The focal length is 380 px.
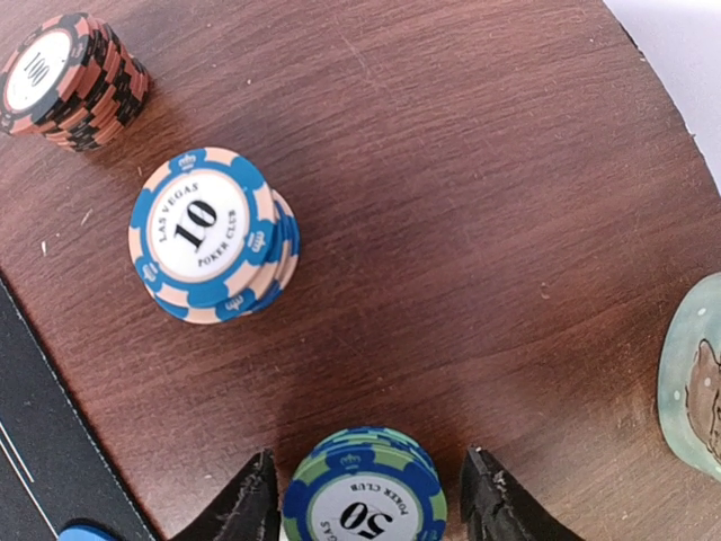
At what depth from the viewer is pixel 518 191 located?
0.353 feet

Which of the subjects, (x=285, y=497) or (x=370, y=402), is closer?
(x=285, y=497)

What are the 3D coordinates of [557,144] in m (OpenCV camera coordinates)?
(0.062, -0.040, 0.109)

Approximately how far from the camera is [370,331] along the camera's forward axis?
0.103 m

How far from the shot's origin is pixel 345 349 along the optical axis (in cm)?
10.2

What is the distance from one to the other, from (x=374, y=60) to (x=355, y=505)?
0.421ft

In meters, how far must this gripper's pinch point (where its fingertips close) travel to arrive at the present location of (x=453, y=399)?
0.030

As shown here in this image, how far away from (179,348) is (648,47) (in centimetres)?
21.6

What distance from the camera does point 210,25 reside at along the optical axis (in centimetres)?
11.5

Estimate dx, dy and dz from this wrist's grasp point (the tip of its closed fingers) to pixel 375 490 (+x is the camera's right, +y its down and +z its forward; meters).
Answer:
(0.001, -0.003, -0.014)

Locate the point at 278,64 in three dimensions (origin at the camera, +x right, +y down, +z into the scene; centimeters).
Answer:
(-2.9, -6.7, 11.2)

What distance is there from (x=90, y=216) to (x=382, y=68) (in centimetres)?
11.0

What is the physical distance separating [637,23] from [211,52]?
0.597 ft

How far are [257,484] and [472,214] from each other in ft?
0.300

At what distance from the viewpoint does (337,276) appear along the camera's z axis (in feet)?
0.343

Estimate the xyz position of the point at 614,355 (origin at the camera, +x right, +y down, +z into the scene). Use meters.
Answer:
(0.079, 0.028, 0.102)

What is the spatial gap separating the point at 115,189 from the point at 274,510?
11.2 centimetres

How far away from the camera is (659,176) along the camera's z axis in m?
0.109

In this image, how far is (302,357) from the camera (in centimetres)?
10.2

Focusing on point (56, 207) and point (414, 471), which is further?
point (56, 207)

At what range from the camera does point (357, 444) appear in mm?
83

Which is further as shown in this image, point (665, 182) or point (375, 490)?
point (665, 182)

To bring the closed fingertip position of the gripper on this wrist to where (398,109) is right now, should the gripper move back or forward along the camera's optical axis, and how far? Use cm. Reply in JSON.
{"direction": "forward", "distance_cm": 1.8}

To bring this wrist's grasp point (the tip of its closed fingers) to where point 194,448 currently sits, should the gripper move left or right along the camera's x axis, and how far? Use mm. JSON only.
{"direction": "left", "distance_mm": 53}

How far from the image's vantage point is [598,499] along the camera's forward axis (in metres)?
0.096
